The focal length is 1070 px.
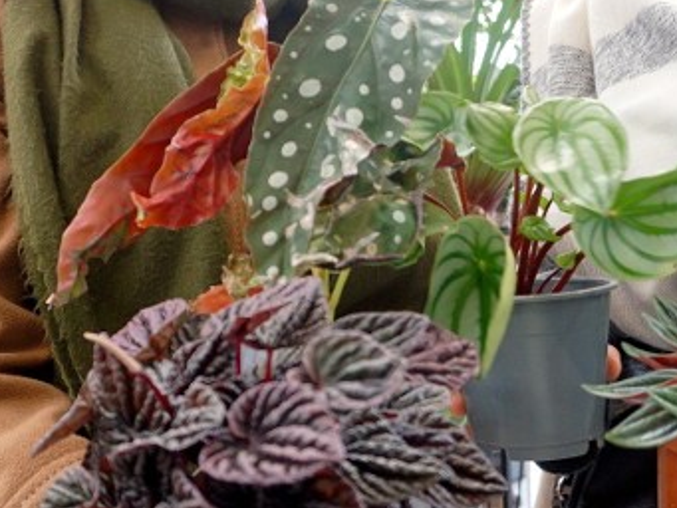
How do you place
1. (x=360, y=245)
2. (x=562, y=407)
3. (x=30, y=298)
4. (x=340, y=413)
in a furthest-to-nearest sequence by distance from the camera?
(x=30, y=298)
(x=562, y=407)
(x=360, y=245)
(x=340, y=413)

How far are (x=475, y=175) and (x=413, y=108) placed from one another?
153mm

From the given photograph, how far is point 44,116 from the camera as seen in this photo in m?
0.87

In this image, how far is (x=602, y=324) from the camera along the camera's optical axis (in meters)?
0.69

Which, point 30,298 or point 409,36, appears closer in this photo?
point 409,36

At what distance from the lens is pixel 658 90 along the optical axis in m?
0.88

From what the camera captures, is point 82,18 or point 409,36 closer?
point 409,36

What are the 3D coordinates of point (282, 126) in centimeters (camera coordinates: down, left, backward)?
(-7, 3, -58)

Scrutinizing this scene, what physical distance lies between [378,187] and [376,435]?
152 mm

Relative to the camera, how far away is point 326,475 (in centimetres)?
46

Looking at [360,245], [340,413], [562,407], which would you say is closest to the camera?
[340,413]

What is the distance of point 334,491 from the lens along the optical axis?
45 centimetres

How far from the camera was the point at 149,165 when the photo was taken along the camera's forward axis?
605 mm

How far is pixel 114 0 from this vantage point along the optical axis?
923mm

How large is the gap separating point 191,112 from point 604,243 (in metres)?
0.25

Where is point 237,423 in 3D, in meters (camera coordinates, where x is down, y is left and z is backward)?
(0.07, 0.04, -0.46)

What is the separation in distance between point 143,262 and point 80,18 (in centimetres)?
21

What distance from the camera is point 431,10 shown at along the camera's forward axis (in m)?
0.60

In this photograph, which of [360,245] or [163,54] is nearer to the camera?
[360,245]

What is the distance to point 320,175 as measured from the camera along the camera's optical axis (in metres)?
0.56

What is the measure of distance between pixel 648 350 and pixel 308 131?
43 centimetres

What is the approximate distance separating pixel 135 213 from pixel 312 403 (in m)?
0.22

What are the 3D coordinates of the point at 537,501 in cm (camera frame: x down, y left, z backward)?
(23, -19, -103)
